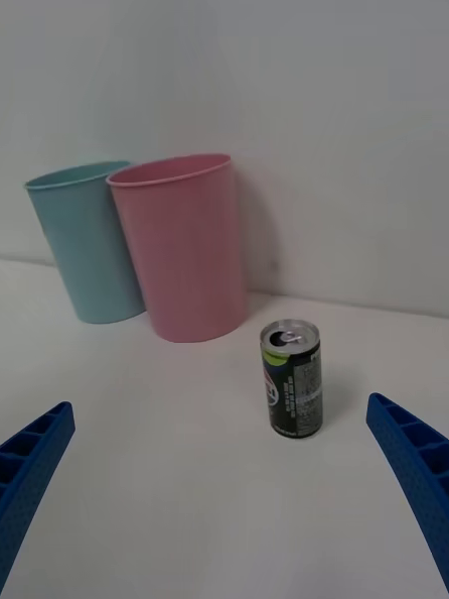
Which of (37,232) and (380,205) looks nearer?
(380,205)

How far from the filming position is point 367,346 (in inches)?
19.12

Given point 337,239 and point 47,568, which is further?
point 337,239

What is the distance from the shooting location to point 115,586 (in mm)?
281

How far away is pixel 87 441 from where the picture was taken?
1.345 feet

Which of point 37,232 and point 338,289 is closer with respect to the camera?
point 338,289

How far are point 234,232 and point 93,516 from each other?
0.346 m

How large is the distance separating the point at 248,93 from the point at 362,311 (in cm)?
32.8

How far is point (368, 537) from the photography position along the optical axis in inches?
11.29

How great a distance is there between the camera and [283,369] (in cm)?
33.5

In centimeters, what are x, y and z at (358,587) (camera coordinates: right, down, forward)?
(8.9, 19.0, 26.0)

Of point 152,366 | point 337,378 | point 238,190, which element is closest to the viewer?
point 337,378

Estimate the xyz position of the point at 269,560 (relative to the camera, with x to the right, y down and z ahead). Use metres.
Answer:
(0.032, 0.187, 0.283)

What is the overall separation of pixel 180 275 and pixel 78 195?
17.7 cm

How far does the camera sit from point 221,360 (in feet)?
1.643

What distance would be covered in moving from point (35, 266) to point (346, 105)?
76.3cm

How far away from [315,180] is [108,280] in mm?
324

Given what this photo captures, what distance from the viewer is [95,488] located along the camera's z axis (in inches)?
14.04

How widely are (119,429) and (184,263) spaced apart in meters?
0.204

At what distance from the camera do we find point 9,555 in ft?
0.303

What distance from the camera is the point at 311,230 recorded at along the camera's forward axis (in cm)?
54.9

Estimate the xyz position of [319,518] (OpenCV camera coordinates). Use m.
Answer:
(0.073, 0.169, 0.305)

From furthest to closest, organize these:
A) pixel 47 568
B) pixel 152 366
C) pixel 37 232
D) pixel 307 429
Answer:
pixel 37 232 → pixel 152 366 → pixel 307 429 → pixel 47 568
